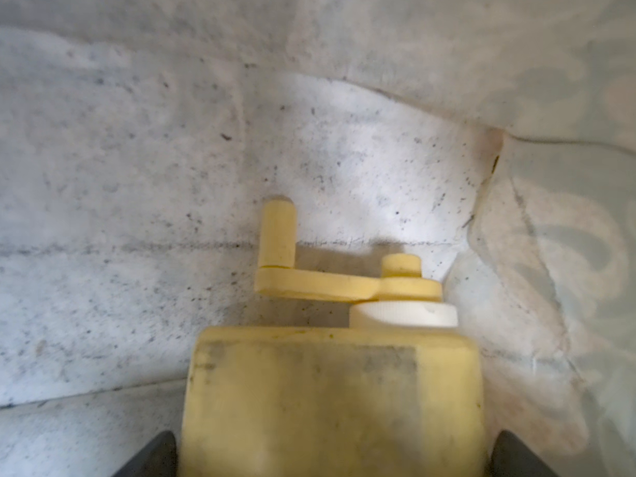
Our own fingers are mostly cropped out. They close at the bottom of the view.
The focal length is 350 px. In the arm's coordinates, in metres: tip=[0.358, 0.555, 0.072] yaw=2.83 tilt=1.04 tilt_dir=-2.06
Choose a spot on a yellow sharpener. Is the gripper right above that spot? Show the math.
Yellow sharpener: pixel (333, 449)
Going straight down, the gripper lands at: (330, 456)
Error right in the picture ~ -0.003 m
Error up in the picture ~ 0.001 m
Picture right, in the arm's axes = (cos(yaw), sin(yaw)) = (cos(2.83), sin(2.83)) = (-0.952, 0.307)
Picture up, in the arm's axes = (-sin(yaw), cos(yaw)) = (-0.307, -0.952)
Move = error right * picture right + error up * picture up = -0.003 * (-0.952, 0.307) + 0.001 * (-0.307, -0.952) = (0.003, -0.002) m
New position = tip + move = (0.358, 0.555) + (0.003, -0.002) = (0.361, 0.553) m
Distance to move = sqrt(0.003**2 + (-0.002)**2) = 0.004 m
Lined up (within 0.02 m)? 0.004 < 0.02, so yes
